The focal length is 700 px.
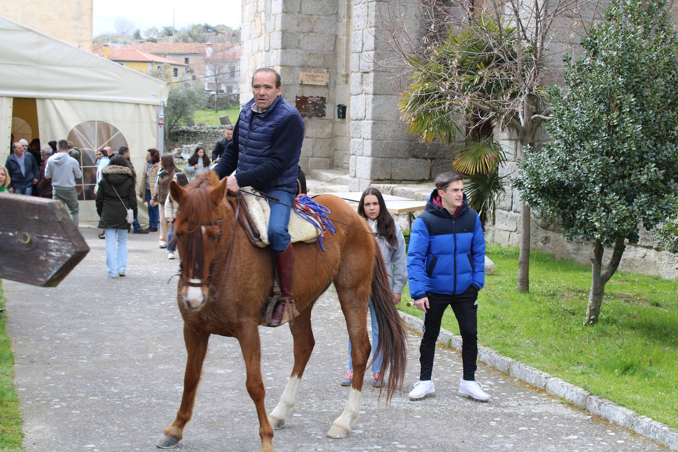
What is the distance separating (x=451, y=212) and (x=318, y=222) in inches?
56.2

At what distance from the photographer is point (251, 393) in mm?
4371

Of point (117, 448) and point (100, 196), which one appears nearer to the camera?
point (117, 448)

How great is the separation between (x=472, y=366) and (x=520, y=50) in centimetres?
509

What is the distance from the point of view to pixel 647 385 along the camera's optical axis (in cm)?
586

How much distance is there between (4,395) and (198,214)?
264 cm

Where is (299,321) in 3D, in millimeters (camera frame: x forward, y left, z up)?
(5391, 305, -733)

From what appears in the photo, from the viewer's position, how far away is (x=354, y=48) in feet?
49.9

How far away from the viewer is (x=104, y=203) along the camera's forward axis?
36.2ft

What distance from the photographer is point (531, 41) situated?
9.33m

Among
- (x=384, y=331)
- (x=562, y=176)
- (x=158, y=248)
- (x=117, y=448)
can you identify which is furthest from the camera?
(x=158, y=248)

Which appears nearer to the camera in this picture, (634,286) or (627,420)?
(627,420)

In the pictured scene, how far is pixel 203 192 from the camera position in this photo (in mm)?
3980

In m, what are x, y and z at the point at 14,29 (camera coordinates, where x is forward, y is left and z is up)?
(14.05, 6.49, 3.93)

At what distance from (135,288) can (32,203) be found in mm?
8682

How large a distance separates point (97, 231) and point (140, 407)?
431 inches

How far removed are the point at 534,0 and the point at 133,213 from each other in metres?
6.86

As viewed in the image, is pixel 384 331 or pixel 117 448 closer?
pixel 117 448

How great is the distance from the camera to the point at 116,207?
36.0ft

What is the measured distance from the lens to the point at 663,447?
4867 mm

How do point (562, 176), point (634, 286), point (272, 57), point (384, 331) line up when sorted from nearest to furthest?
point (384, 331) → point (562, 176) → point (634, 286) → point (272, 57)

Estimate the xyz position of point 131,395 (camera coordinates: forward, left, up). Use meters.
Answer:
(5.69, 1.68, -1.37)

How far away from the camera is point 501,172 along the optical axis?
12141 mm
